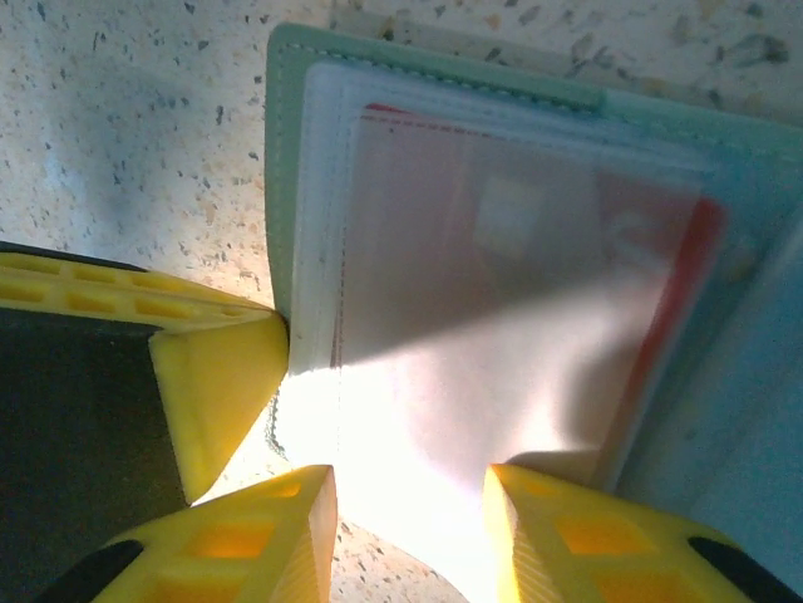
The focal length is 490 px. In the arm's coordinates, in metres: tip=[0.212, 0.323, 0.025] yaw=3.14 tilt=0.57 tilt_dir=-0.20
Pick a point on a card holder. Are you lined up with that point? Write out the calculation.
Card holder: at (282, 150)
Going straight down, the gripper lands at: (434, 462)
Error right in the picture ≈ -0.034 m
Error up in the picture ≈ 0.061 m
Picture right, in the arm's axes = (cos(yaw), sin(yaw)) = (cos(3.14), sin(3.14)) = (-1.000, 0.002)
Picture up, in the arm's axes = (-sin(yaw), cos(yaw)) = (-0.002, -1.000)
Move = error right * picture right + error up * picture up = -0.034 * (-1.000, 0.002) + 0.061 * (-0.002, -1.000) = (0.034, -0.061) m
Target = tip + move = (0.212, 0.323) + (0.034, -0.061) = (0.246, 0.262) m
Length of the move = sqrt(0.034^2 + (-0.061)^2) = 0.070 m
Lined up (within 0.02 m)? 0.070 >= 0.02, so no
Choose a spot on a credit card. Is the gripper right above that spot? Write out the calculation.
Credit card: at (538, 226)
Going straight down, the gripper lands at: (434, 462)
Error right in the picture ≈ 0.018 m
Error up in the picture ≈ 0.050 m
Picture right, in the arm's axes = (cos(yaw), sin(yaw)) = (cos(3.14), sin(3.14)) = (-1.000, 0.002)
Picture up, in the arm's axes = (-sin(yaw), cos(yaw)) = (-0.002, -1.000)
Move = error right * picture right + error up * picture up = 0.018 * (-1.000, 0.002) + 0.050 * (-0.002, -1.000) = (-0.018, -0.050) m
Target = tip + move = (0.212, 0.323) + (-0.018, -0.050) = (0.194, 0.273) m
Length of the move = sqrt((-0.018)^2 + (-0.050)^2) = 0.053 m
Lined up (within 0.02 m)? 0.053 >= 0.02, so no
